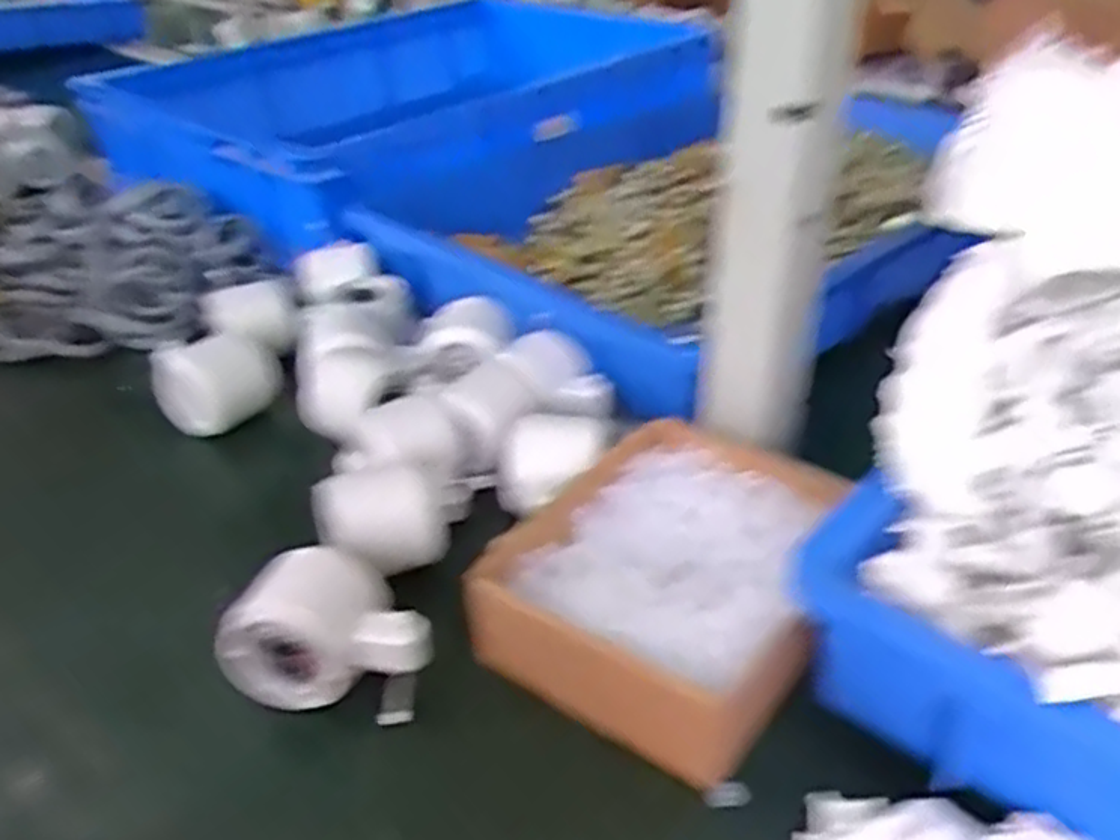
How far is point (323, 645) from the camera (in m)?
0.411
